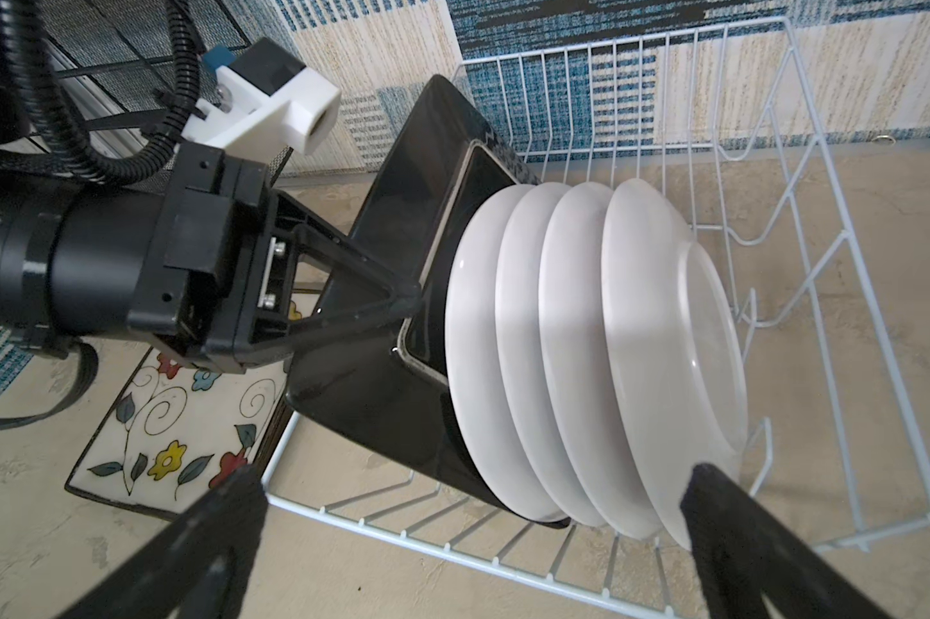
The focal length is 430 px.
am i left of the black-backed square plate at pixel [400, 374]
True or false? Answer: False.
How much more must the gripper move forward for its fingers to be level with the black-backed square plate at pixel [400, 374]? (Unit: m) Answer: 0.100
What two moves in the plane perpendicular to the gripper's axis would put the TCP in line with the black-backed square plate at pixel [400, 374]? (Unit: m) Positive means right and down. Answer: (-0.038, 0.056)
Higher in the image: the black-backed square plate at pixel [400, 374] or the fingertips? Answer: The black-backed square plate at pixel [400, 374].
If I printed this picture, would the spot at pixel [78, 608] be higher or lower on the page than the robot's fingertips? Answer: Lower.
